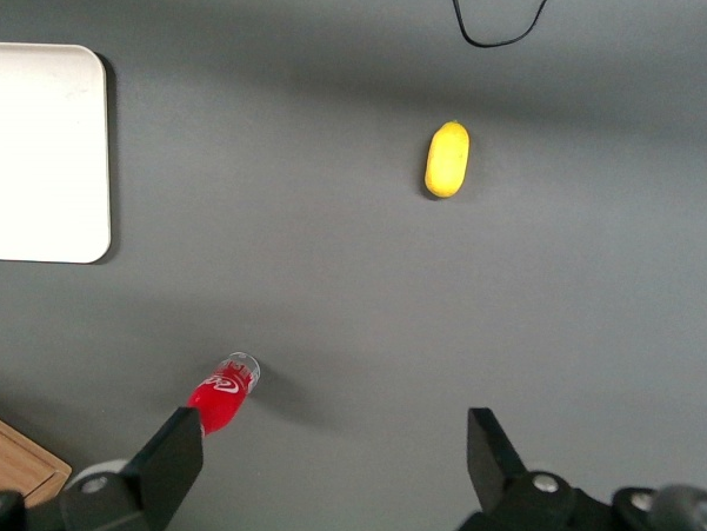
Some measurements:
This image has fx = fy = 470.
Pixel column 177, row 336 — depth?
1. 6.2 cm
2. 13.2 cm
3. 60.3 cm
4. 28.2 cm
3. 60.3 cm
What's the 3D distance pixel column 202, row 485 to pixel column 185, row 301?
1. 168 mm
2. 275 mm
2. 275 mm
